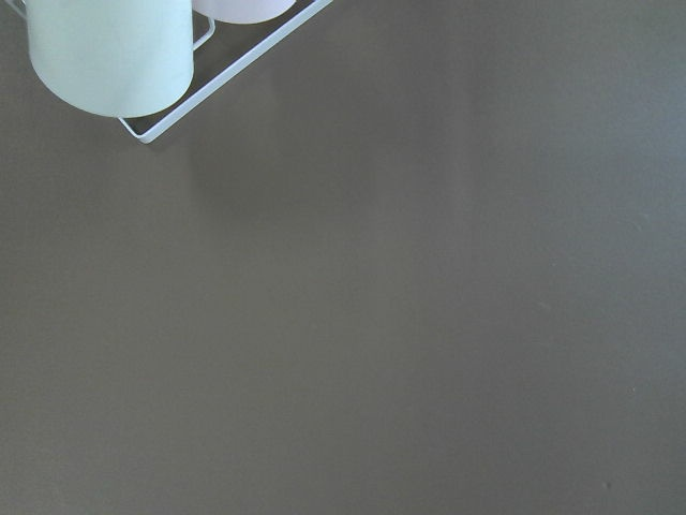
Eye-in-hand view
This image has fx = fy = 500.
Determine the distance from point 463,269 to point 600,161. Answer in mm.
132
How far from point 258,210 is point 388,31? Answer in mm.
159
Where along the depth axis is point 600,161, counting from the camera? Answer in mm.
368
